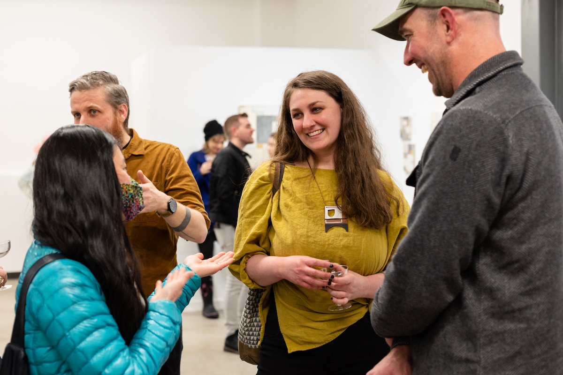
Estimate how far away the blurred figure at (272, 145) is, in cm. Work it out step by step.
Opposite edges: (272, 132), (271, 158)
Real size ≈ 25.7 cm
Size in pixels = √((272 − 271)² + (158 − 132)²) = 26 px
Focal length ≈ 590 px
Distance from the camera = focal length × real size / size in pixels = 590 × 25.7 / 26 = 583.2 cm
